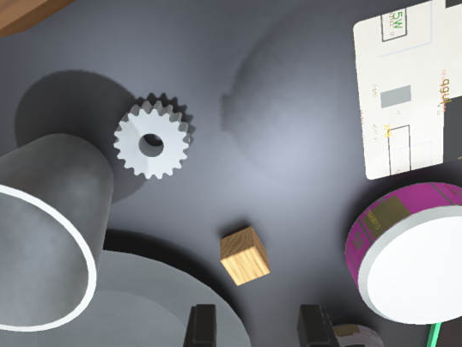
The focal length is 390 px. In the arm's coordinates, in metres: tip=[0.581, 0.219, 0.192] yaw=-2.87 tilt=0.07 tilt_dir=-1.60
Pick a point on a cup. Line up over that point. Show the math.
Cup: pixel (21, 242)
Going straight down, the gripper lands at: (240, 178)
Error right in the picture ≈ -0.119 m
Error up in the picture ≈ -0.018 m
Picture right, in the arm's axes = (cos(yaw), sin(yaw)) = (cos(-2.87), sin(-2.87)) = (-0.963, -0.268)
Picture up, in the arm's axes = (-sin(yaw), cos(yaw)) = (0.268, -0.963)
Move = error right × picture right + error up × picture up = -0.119 × (-0.963, -0.268) + (-0.018) × (0.268, -0.963) = (0.110, 0.049) m
Goal = tip + move = (0.581, 0.219) + (0.110, 0.049) = (0.691, 0.268) m
Distance to move = √(0.110² + 0.049²) = 0.120 m
Lined up before the move (within 0.02 m)? 0.120 ≥ 0.02, so no
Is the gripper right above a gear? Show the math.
Gear: pixel (146, 152)
Going straight down, the gripper lands at: (240, 178)
Error right in the picture ≈ -0.051 m
Error up in the picture ≈ 0.022 m
Picture right, in the arm's axes = (cos(yaw), sin(yaw)) = (cos(-2.87), sin(-2.87)) = (-0.963, -0.268)
Picture up, in the arm's axes = (-sin(yaw), cos(yaw)) = (0.268, -0.963)
Move = error right × picture right + error up × picture up = -0.051 × (-0.963, -0.268) + 0.022 × (0.268, -0.963) = (0.055, -0.008) m
Goal = tip + move = (0.581, 0.219) + (0.055, -0.008) = (0.636, 0.211) m
Distance to move = √(0.055² + (-0.008)²) = 0.056 m
Lined up (within 0.02 m)? 0.056 ≥ 0.02, so no
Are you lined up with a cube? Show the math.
Cube: pixel (244, 256)
Going straight down, the gripper lands at: (240, 178)
Error right in the picture ≈ 0.001 m
Error up in the picture ≈ -0.040 m
Picture right, in the arm's axes = (cos(yaw), sin(yaw)) = (cos(-2.87), sin(-2.87)) = (-0.963, -0.268)
Picture up, in the arm's axes = (-sin(yaw), cos(yaw)) = (0.268, -0.963)
Move = error right × picture right + error up × picture up = 0.001 × (-0.963, -0.268) + (-0.040) × (0.268, -0.963) = (-0.012, 0.038) m
Goal = tip + move = (0.581, 0.219) + (-0.012, 0.038) = (0.569, 0.257) m
Distance to move = √((-0.012)² + 0.038²) = 0.040 m
Lined up (within 0.02 m)? 0.040 ≥ 0.02, so no
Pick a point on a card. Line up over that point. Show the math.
Card: pixel (414, 85)
Going straight down, the gripper lands at: (240, 178)
Error right in the picture ≈ 0.088 m
Error up in the picture ≈ 0.051 m
Picture right, in the arm's axes = (cos(yaw), sin(yaw)) = (cos(-2.87), sin(-2.87)) = (-0.963, -0.268)
Picture up, in the arm's axes = (-sin(yaw), cos(yaw)) = (0.268, -0.963)
Move = error right × picture right + error up × picture up = 0.088 × (-0.963, -0.268) + 0.051 × (0.268, -0.963) = (-0.071, -0.073) m
Goal = tip + move = (0.581, 0.219) + (-0.071, -0.073) = (0.510, 0.146) m
Distance to move = √((-0.071)² + (-0.073)²) = 0.102 m
Lined up before the move (within 0.02 m)? 0.102 ≥ 0.02, so no
